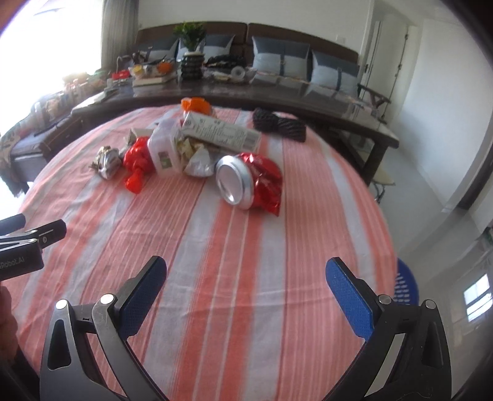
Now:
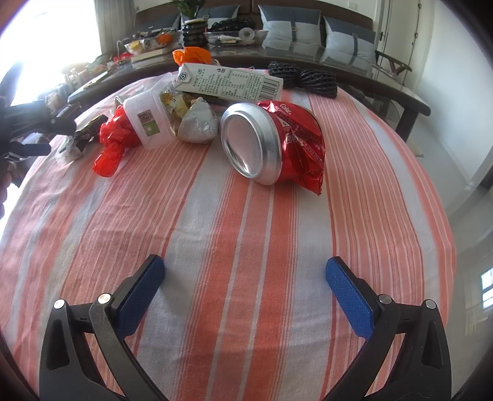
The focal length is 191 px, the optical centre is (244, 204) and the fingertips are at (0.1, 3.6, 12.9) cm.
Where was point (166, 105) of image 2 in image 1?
[179, 148]
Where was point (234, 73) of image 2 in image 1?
[226, 126]
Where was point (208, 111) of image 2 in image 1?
[207, 156]
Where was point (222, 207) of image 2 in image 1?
[215, 222]
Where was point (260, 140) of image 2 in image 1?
[241, 182]
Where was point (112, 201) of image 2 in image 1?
[135, 212]
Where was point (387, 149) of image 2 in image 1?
[339, 182]
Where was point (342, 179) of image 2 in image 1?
[297, 205]
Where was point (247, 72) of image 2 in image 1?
[236, 126]
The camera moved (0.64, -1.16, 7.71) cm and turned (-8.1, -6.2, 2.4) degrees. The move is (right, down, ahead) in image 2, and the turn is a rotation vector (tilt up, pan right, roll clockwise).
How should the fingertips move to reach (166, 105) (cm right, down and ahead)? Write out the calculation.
Same point in image 1: (179, 148)
Lens distortion: too large to triangulate
Depth ≈ 14.0 cm
Right of the camera ≈ -6.8 cm
Down from the camera ≈ -8.6 cm
Offset = (right, down, depth) − fingertips = (-6.8, -8.6, 14.0) − (0.1, 3.6, 12.9) = (-6.9, -12.2, 1.1) cm
Would closing now pinch that exact spot? no
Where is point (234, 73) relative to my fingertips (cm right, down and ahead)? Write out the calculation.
Same point in image 1: (226, 126)
Lens distortion: too large to triangulate
Depth ≈ 16.6 cm
Right of the camera ≈ -1.1 cm
Down from the camera ≈ -13.7 cm
Offset = (right, down, depth) − fingertips = (-1.1, -13.7, 16.6) − (0.1, 3.6, 12.9) = (-1.2, -17.3, 3.7) cm
Would closing now pinch that exact spot? no
